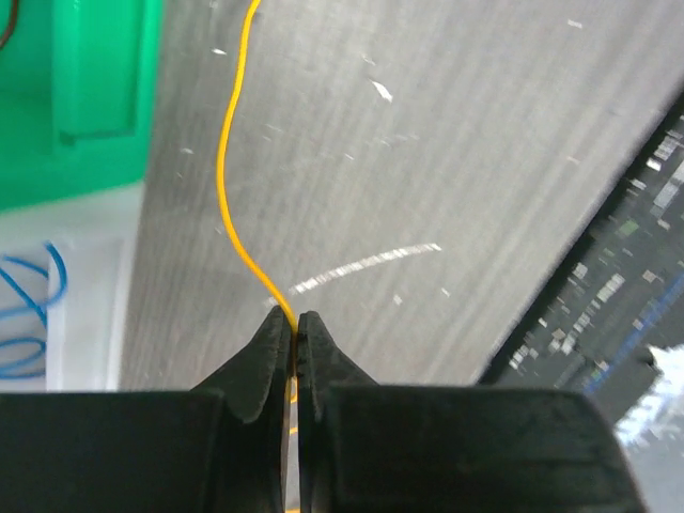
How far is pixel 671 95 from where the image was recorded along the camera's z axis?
19.6cm

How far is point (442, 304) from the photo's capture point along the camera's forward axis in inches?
8.82

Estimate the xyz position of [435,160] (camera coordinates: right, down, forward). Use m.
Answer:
(0.036, -0.037, 0.184)

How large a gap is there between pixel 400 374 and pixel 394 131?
0.128m

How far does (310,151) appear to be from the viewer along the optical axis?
16.9cm

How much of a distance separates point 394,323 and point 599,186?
107 mm

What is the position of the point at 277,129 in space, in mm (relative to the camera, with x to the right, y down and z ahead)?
(-23, -45, 162)

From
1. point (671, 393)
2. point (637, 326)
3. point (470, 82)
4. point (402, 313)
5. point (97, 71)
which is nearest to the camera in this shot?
point (97, 71)

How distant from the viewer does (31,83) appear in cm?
13.1

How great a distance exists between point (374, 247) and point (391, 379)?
0.269 ft

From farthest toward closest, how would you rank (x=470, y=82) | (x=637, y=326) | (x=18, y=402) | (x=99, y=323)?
(x=637, y=326)
(x=470, y=82)
(x=99, y=323)
(x=18, y=402)

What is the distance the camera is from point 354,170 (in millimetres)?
178

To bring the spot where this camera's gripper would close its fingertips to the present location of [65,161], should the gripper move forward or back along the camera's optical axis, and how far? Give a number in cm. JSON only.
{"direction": "back", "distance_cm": 4.5}

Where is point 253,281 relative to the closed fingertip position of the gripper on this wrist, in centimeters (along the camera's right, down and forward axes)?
(-2.1, -0.8, 4.3)

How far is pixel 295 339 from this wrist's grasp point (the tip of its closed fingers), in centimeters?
3.6

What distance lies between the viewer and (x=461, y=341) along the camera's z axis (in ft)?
0.788

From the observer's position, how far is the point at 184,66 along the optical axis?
144 millimetres

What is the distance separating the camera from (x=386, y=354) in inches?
9.13

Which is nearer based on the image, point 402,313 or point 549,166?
point 549,166

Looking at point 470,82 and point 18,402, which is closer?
point 18,402

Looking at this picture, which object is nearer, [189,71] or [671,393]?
[189,71]

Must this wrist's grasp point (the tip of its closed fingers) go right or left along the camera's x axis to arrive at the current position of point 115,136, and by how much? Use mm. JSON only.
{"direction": "left", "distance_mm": 41}

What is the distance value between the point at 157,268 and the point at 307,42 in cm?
10.1

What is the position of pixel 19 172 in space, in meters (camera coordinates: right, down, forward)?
(-0.070, -0.018, 0.094)

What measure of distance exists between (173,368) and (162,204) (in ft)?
0.267

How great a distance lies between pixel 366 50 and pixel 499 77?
5.2 centimetres

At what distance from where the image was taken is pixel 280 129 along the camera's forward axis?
0.162 meters
